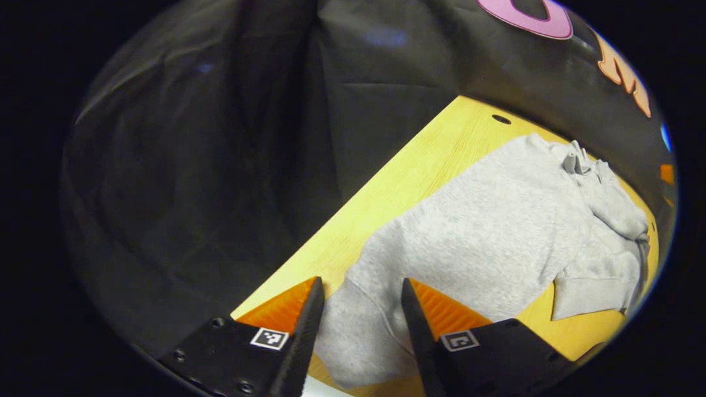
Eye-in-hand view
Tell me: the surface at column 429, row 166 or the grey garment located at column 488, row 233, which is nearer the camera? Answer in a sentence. Of the surface at column 429, row 166 and the grey garment located at column 488, row 233, nearest the camera position is the grey garment located at column 488, row 233.
